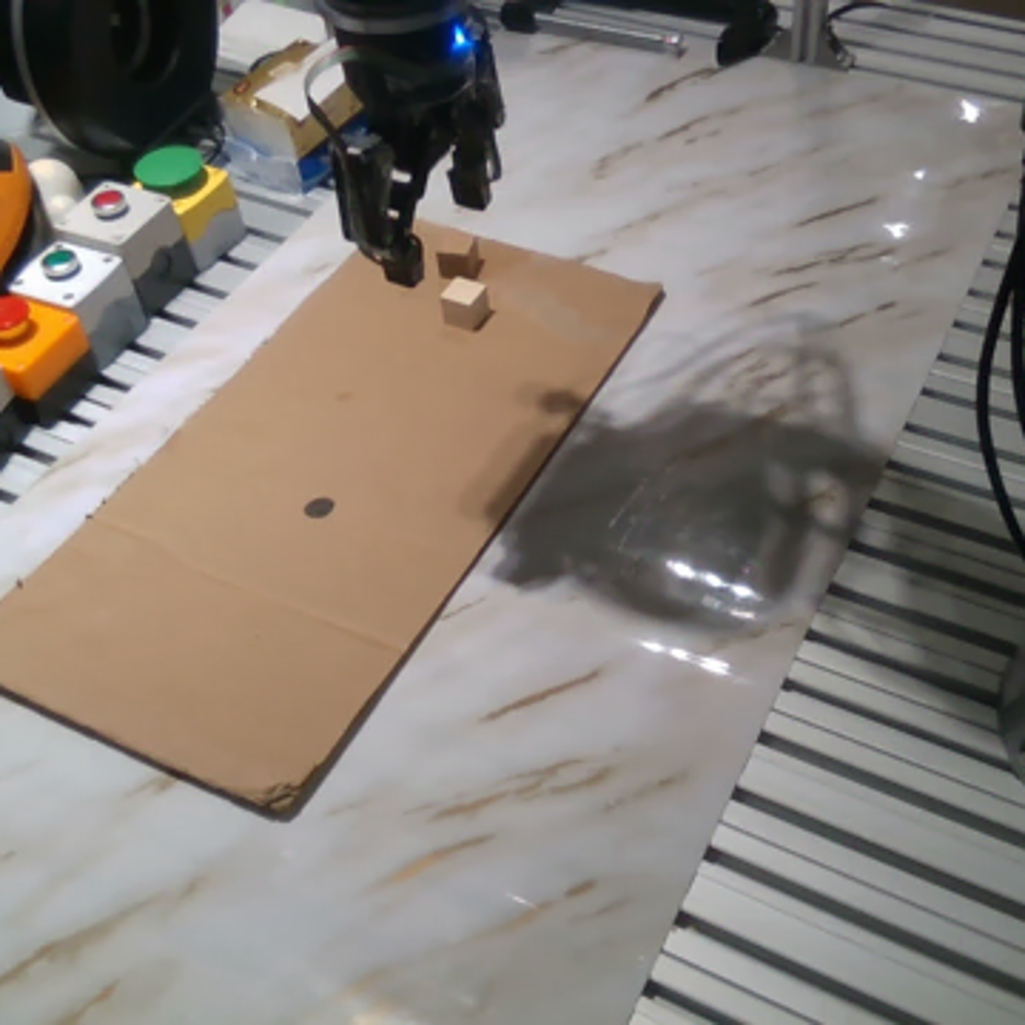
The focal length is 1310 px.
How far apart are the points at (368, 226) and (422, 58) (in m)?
0.10
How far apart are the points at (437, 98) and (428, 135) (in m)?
0.03
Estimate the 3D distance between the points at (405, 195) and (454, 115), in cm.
5.8
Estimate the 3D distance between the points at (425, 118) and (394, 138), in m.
0.03
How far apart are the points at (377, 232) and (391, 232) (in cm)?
2.1
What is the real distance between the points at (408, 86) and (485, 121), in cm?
12.1
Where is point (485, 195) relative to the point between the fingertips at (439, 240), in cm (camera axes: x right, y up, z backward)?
2.8, 3.3, -1.5
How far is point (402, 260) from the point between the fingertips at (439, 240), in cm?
5.3
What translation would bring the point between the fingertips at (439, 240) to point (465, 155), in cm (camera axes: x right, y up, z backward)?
1.7, 5.5, 0.2
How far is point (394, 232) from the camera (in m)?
0.78
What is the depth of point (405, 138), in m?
0.76
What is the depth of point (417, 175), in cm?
77.2
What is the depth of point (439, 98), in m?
0.74
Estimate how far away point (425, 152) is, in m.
0.77
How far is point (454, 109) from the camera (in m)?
0.78
